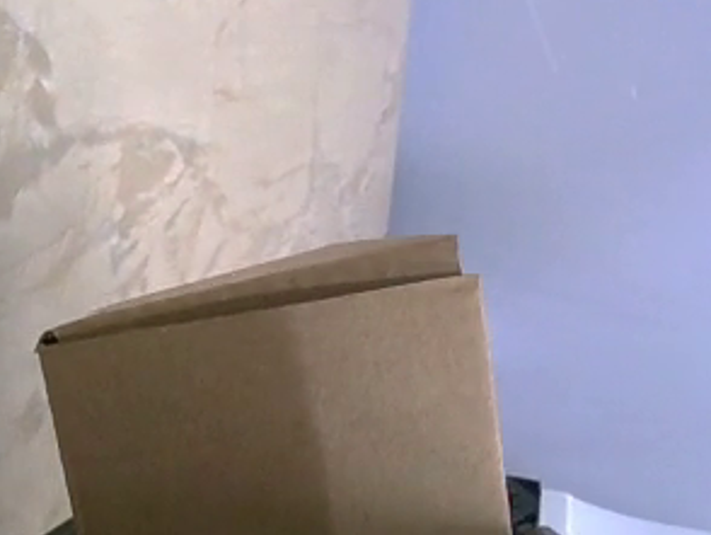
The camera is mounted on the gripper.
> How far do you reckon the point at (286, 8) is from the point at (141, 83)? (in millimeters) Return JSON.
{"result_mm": 144}
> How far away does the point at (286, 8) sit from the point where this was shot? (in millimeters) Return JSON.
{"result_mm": 438}
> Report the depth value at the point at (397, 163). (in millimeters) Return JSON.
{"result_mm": 771}
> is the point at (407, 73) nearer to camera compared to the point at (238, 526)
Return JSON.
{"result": false}
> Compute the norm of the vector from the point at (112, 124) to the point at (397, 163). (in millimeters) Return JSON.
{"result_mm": 489}
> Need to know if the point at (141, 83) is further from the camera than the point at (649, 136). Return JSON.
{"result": false}
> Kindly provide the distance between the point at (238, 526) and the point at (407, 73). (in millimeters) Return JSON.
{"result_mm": 666}
